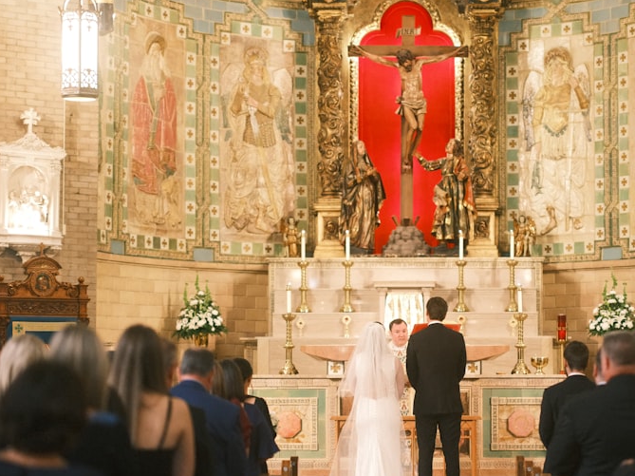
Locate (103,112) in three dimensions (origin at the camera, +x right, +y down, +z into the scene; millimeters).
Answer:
(-2707, -1588, 16805)

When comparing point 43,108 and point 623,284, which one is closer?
point 43,108

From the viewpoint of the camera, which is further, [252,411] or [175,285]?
[175,285]

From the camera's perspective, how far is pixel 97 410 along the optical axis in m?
4.51

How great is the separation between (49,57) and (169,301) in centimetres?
395

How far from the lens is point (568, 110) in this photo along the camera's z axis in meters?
18.6

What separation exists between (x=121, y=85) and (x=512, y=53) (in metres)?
5.68

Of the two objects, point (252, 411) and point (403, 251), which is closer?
point (252, 411)

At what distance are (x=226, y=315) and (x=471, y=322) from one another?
3.48 meters

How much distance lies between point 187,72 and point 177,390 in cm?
1257

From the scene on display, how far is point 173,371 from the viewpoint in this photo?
18.2ft

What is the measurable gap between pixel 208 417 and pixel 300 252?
12009 mm

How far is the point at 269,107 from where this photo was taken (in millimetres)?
18896

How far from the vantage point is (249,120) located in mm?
18777

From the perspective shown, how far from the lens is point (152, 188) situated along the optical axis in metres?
17.6

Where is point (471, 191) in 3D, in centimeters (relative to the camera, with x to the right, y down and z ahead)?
(211, -64, 1798)

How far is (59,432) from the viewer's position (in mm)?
3491

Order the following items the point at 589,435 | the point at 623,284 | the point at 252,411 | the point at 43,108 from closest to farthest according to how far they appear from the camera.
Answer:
the point at 589,435 → the point at 252,411 → the point at 43,108 → the point at 623,284

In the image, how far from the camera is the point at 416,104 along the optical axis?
59.3 feet

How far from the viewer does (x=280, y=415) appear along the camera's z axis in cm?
1406

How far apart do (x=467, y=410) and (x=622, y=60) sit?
6660 millimetres

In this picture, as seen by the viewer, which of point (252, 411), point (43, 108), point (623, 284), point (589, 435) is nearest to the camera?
point (589, 435)

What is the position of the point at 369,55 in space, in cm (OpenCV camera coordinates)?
(73, -254, 1834)
